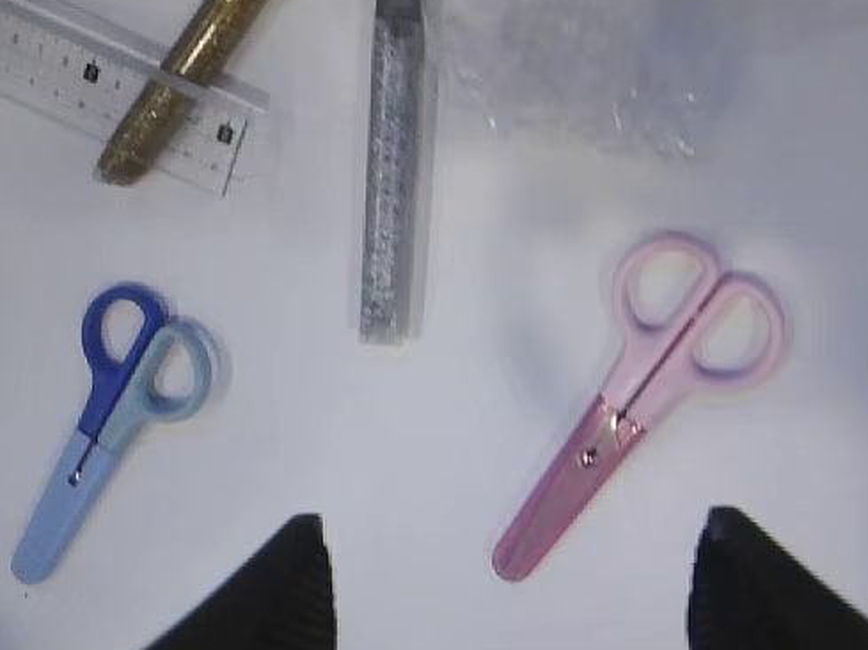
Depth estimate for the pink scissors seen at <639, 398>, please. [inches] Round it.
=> around 10 inches
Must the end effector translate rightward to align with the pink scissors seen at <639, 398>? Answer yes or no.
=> yes
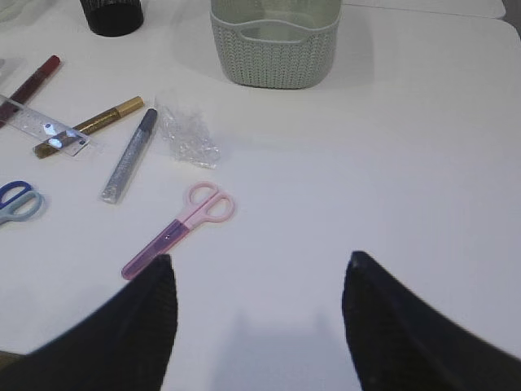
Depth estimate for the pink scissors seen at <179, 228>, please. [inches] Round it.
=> around 15 inches
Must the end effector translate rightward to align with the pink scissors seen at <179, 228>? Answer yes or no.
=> no
